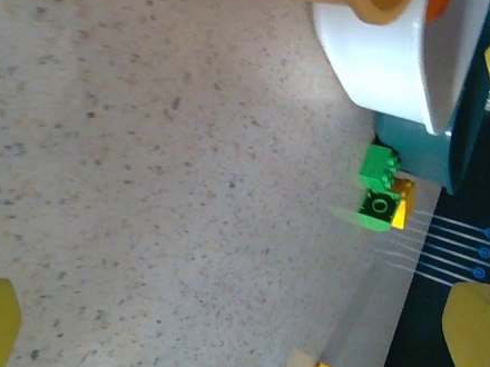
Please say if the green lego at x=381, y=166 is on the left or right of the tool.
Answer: Right.
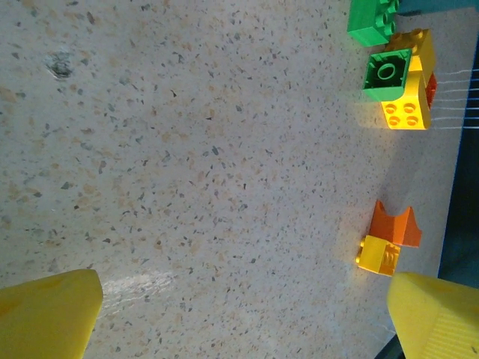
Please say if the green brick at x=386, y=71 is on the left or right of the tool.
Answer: Right.
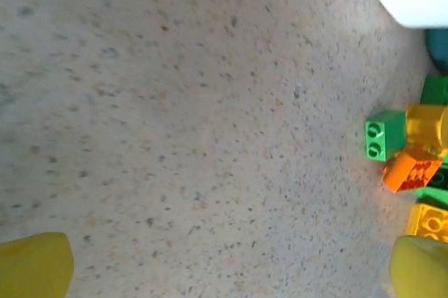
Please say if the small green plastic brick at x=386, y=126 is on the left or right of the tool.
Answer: Right.
